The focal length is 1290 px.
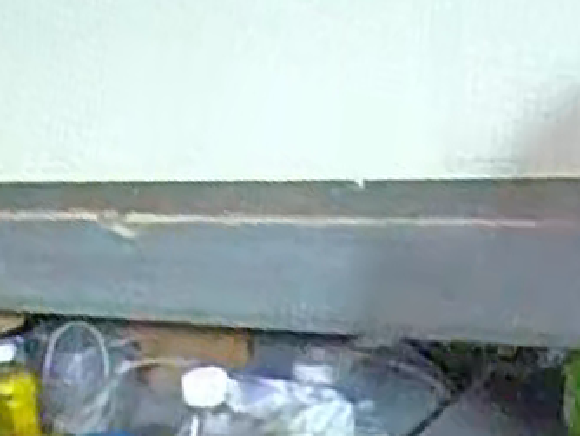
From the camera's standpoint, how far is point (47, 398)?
1.39 metres

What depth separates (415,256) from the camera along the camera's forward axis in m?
0.88

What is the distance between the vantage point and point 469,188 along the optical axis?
2.758 feet

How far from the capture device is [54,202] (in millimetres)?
988

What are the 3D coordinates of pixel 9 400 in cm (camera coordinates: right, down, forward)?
(-29.2, 19.0, 132.0)

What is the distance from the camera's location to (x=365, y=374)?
146.7 centimetres

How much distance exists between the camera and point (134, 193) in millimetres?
940

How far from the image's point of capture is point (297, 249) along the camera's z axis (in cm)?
92.4

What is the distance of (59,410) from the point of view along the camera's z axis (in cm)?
139.2

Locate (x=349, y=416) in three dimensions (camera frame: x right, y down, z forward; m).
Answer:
(0.065, 0.213, 1.388)

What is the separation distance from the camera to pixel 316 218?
891 millimetres

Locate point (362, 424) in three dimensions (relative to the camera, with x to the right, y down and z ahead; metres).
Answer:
(0.078, 0.224, 1.402)
